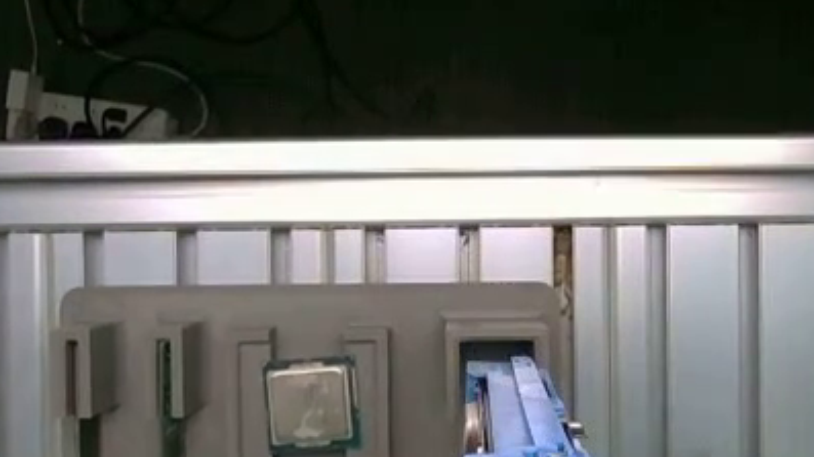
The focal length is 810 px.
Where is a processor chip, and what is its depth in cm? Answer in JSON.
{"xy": [310, 392], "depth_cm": 32.2}
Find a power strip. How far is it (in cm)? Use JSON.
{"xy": [27, 105], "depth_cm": 113.2}
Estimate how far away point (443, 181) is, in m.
0.344
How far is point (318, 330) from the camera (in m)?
0.330
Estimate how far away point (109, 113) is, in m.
1.144
